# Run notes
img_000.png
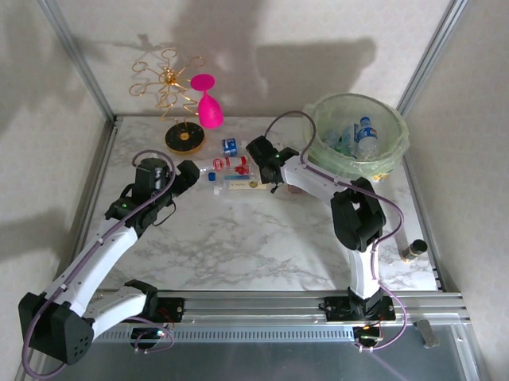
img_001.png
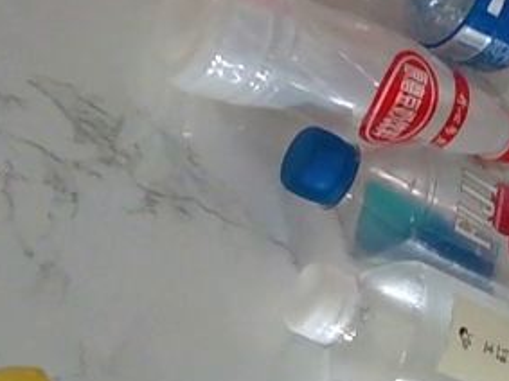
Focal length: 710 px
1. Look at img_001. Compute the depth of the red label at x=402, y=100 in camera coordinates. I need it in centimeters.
30.3 cm.
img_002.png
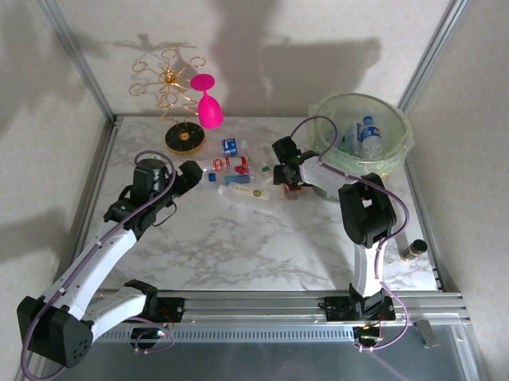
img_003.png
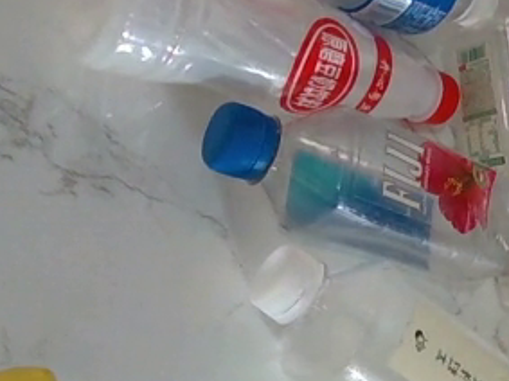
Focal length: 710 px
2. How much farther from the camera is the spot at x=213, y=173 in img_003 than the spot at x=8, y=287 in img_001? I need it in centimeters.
5.7 cm.
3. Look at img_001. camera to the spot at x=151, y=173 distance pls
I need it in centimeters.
30.4 cm.
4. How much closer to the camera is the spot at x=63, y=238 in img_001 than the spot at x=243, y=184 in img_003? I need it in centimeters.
5.1 cm.
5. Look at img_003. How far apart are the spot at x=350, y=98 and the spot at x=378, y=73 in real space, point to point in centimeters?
1.9 cm.
